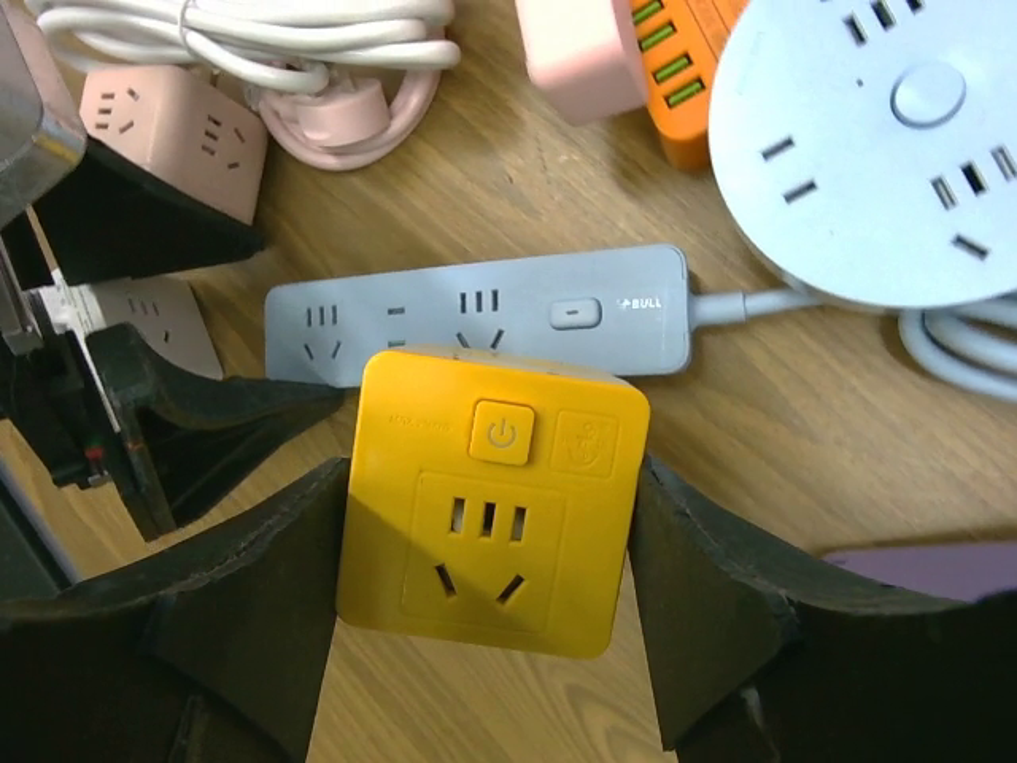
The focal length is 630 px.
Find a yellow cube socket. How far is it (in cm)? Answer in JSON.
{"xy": [496, 469], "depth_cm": 12.6}
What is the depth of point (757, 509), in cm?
22.3
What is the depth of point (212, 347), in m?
0.311
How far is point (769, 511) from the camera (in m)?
0.222
